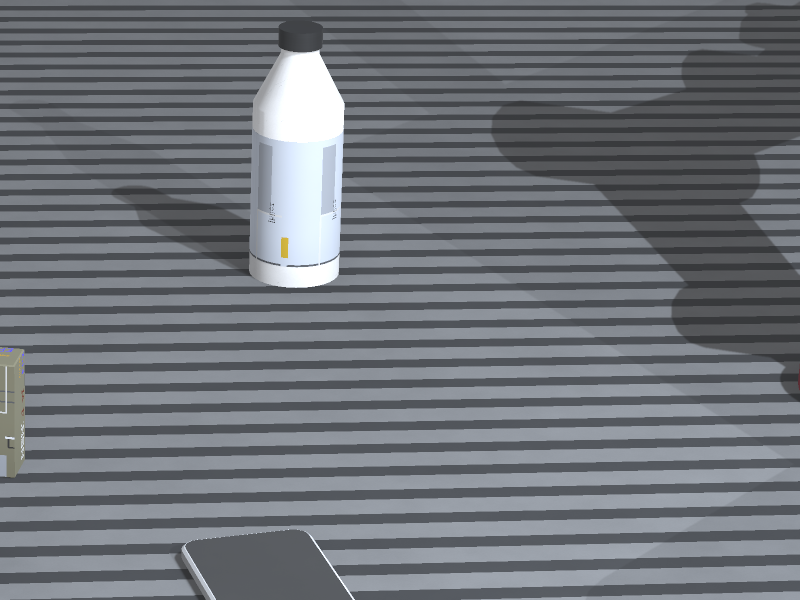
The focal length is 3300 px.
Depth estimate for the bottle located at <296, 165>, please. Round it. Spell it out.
two hundred twenty-two centimetres
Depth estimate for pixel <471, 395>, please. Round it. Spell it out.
two hundred ten centimetres
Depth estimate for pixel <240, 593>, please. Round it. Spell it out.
one hundred eighty-one centimetres
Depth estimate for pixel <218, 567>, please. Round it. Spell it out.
one hundred eighty-four centimetres
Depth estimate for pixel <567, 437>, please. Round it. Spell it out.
two hundred four centimetres
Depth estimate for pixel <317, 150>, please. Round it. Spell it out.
two hundred twenty-two centimetres
